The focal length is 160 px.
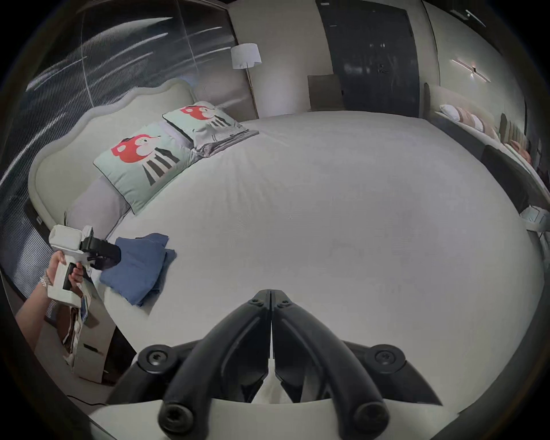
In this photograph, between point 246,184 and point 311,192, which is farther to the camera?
point 246,184

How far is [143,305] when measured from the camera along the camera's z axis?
0.719ft

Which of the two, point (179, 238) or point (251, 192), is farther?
point (251, 192)

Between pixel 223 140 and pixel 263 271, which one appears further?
pixel 223 140

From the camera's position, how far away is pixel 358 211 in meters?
0.275

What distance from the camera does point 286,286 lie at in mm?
211

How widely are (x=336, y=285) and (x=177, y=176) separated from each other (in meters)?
0.726

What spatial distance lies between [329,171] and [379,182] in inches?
5.00

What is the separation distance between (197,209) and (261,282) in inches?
10.90

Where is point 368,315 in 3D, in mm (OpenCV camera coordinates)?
(114, 115, 156)

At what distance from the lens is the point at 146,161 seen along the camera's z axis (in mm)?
515

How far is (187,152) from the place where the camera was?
2.165 feet

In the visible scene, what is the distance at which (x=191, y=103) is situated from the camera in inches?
43.64

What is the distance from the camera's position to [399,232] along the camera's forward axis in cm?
22.4

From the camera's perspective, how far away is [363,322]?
152 mm

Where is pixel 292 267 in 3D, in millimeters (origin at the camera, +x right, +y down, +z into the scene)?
(25, 67, 231)

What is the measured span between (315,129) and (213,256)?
0.688 m

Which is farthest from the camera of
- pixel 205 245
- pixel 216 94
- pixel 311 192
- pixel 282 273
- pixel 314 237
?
pixel 216 94

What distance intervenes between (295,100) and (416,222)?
8.866 feet

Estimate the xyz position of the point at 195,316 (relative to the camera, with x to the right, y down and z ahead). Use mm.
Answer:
(-120, 144, 199)

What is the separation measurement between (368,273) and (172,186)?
0.688 meters

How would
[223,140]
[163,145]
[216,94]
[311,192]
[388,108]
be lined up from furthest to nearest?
[388,108] > [216,94] > [223,140] > [163,145] > [311,192]

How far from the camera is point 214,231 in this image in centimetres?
31.9
